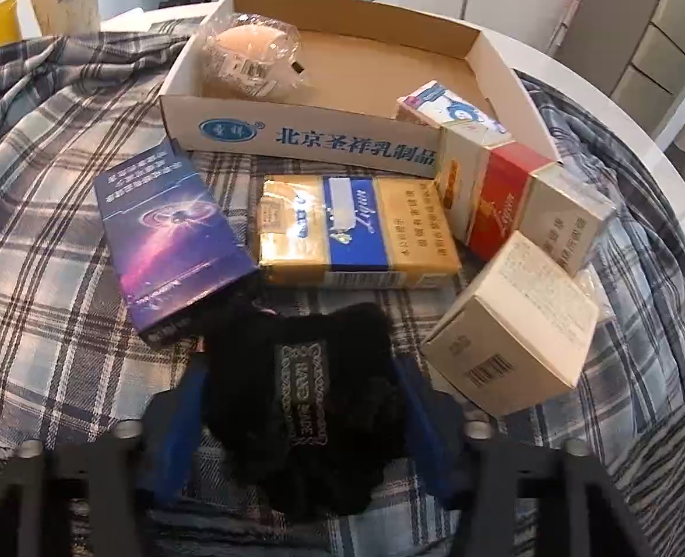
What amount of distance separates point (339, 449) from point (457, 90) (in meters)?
0.286

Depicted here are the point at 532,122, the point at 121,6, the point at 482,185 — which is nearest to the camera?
the point at 482,185

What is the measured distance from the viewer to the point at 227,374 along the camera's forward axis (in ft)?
0.338

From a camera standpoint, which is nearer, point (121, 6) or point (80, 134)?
point (80, 134)

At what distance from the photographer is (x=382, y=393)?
10.1 centimetres

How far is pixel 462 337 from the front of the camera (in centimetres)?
12.5

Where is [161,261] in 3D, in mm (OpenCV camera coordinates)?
(-67, -6, 121)

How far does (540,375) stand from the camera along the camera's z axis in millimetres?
106

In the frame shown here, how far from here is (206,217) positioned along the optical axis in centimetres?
13.3

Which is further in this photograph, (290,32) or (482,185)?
(290,32)

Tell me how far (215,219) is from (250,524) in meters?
0.114

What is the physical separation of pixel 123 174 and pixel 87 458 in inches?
5.31

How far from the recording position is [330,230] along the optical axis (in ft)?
0.493

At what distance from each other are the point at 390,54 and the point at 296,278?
0.802ft

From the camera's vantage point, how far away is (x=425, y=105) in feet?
0.684

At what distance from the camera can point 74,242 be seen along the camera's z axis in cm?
14.5

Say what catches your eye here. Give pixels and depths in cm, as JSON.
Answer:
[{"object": "red-and-white carton", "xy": [502, 212], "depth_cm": 14.3}, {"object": "yellow-and-blue carton", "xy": [356, 235], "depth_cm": 15.1}, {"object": "small blue-and-white pack", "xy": [449, 107], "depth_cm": 21.2}, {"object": "purple box", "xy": [169, 235], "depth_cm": 12.7}, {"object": "cardboard tray", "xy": [339, 142], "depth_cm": 18.2}, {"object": "beige box", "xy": [519, 322], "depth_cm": 10.8}]

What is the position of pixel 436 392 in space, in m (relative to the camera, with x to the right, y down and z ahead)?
(0.027, 0.032, 0.094)
